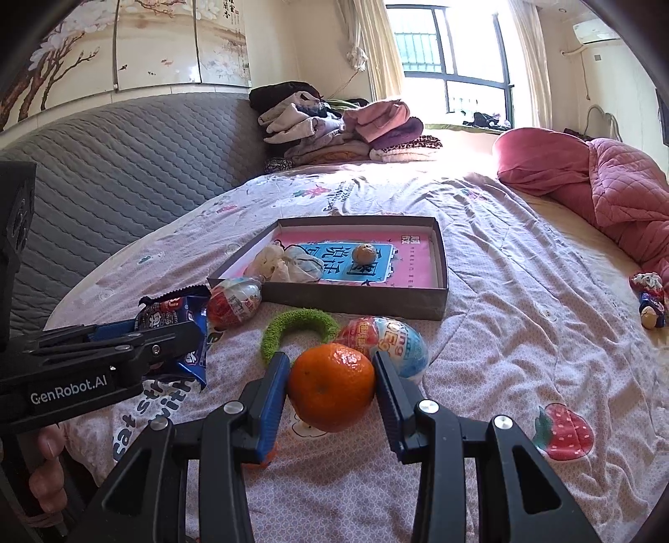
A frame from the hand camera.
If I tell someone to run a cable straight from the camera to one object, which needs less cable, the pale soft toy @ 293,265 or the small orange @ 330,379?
the small orange
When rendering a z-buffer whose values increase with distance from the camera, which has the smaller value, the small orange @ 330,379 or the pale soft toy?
the small orange
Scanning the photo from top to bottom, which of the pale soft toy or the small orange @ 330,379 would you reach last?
the small orange
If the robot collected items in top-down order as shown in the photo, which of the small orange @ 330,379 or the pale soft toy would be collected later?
the small orange
